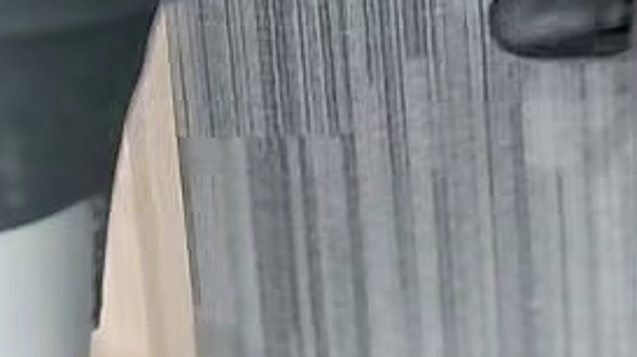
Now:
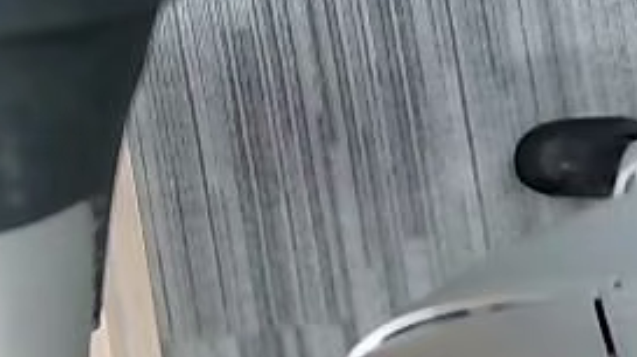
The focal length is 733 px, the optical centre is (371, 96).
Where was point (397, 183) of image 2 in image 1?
[404, 4]
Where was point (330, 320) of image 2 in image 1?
[330, 134]
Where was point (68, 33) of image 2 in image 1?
on the gripper
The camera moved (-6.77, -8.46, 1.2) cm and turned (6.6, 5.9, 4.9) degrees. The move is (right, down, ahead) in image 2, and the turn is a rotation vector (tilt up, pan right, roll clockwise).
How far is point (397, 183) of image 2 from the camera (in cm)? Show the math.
In image 1: (404, 4)
Lens distortion: small
Without the rotation = (404, 4) rotated by (-6.6, -5.9, -4.9) degrees = (324, 90)
Parallax in y = 90 - 183 = -93 px
Pixels from centre = 90 - 96 = -6 px
Depth = (focal length * move down - pixels from centre * move ahead) / parallax = (733 * (-8.46) - (-6) * 1.2) / (-93) = (-6201.18 - (-7.2)) / (-93) = -6193.98 / (-93) = 66.6 cm
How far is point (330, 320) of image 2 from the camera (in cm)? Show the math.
In image 1: (330, 134)
Lens distortion: small
Without the rotation = (330, 134) rotated by (-6.6, -5.9, -4.9) degrees = (260, 227)
Parallax in y = 227 - 320 = -93 px
Pixels from centre = 227 - 96 = 131 px
Depth = (focal length * move down - pixels from centre * move ahead) / parallax = (733 * (-8.46) - 131 * 1.2) / (-93) = (-6201.18 - 157.2) / (-93) = -6358.38 / (-93) = 68.4 cm
